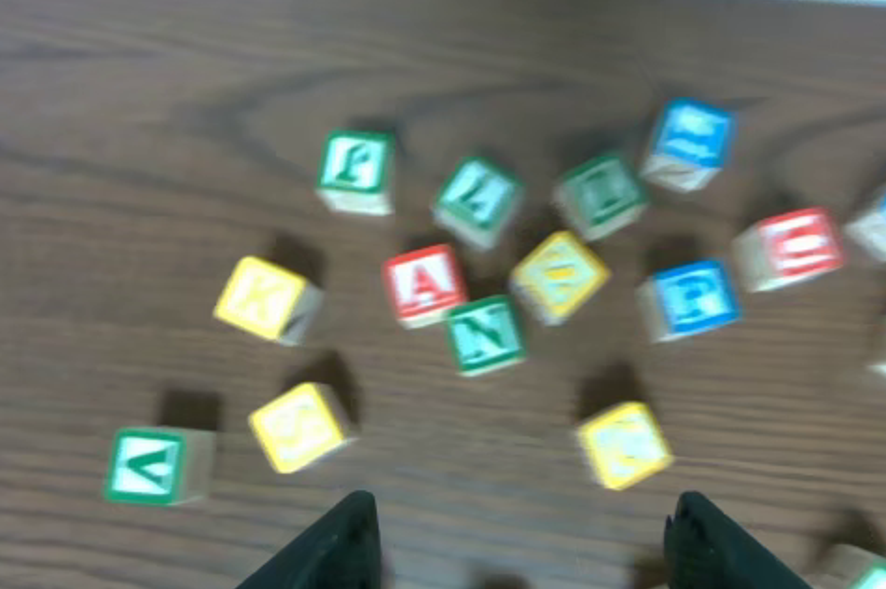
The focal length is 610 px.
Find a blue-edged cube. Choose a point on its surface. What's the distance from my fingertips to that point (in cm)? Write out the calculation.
Where the fingertips would meet: at (513, 528), depth: about 9.5 cm
Blue-edged cube: at (694, 127), depth: about 29.6 cm
Ahead = object depth - fingertip depth = 29.6 - 9.5 = 20.1 cm
Right of the fingertips: about 8.7 cm
Down from the fingertips: about -12.5 cm
Total distance = sqrt(ahead^2 + right^2 + down^2) = sqrt(20.1^2 + 8.7^2 + (-12.5)^2) = 25.2 cm
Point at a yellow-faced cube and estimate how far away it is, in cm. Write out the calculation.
Position in the image: (623, 444)
Edges: (606, 411), (640, 479)
Span in pixels = sqrt((640 - 606)^2 + (479 - 411)^2) = 76 px
Real span: about 3.3 cm
Distance from the camera = focal length * real span / span in pixels = 610 * 3.3 / 76 = 26.5 cm
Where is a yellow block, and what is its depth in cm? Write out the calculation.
Position in the image: (260, 297)
Edges: (228, 282), (290, 313)
Span in pixels = sqrt((290 - 228)^2 + (313 - 282)^2) = 69 px
Real span: about 3.2 cm
Distance from the camera = focal length * real span / span in pixels = 610 * 3.2 / 69 = 28.3 cm
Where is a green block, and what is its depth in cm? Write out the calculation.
Position in the image: (484, 325)
Edges: (475, 303), (494, 369)
Span in pixels = sqrt((494 - 475)^2 + (369 - 303)^2) = 69 px
Real span: about 3.1 cm
Distance from the camera = focal length * real span / span in pixels = 610 * 3.1 / 69 = 27.4 cm
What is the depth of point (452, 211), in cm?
28.3
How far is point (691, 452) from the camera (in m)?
0.299
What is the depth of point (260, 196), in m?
0.312
